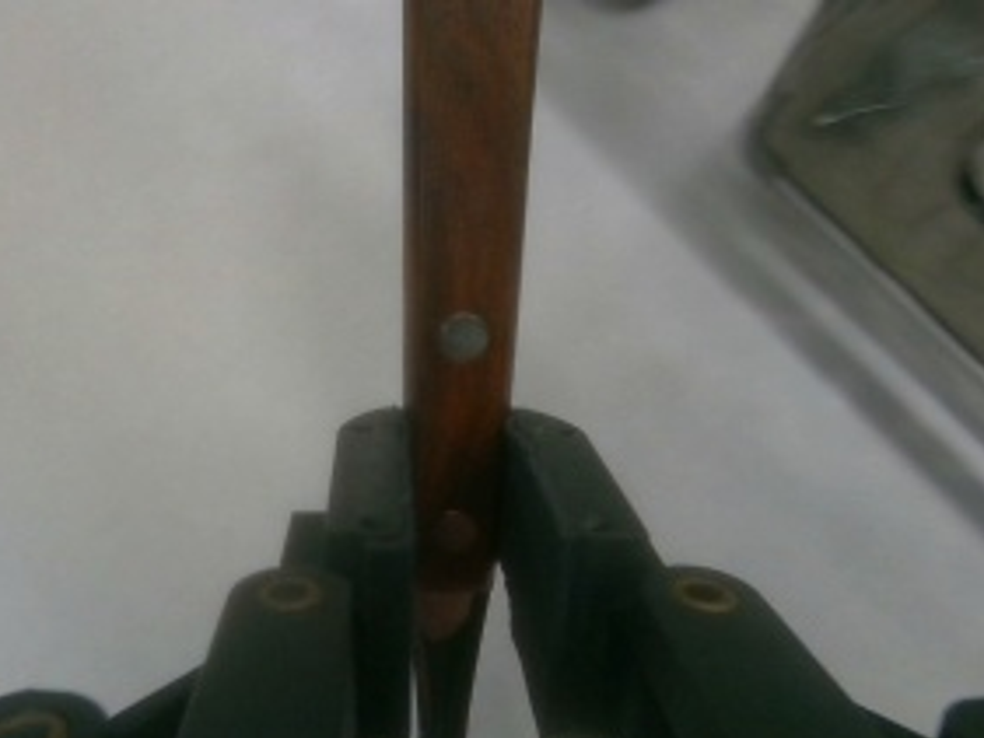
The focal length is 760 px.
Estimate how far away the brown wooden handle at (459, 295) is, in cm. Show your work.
Physical size: about 1.1 cm
Edges: (407, 295), (516, 295)
Apparent size = 516 - 407 = 109 px
Distance = focal length * physical size / apparent size = 760 * 1.1 / 109 = 7.7 cm
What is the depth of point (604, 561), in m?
0.07
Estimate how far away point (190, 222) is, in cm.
17.0
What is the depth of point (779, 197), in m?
0.16
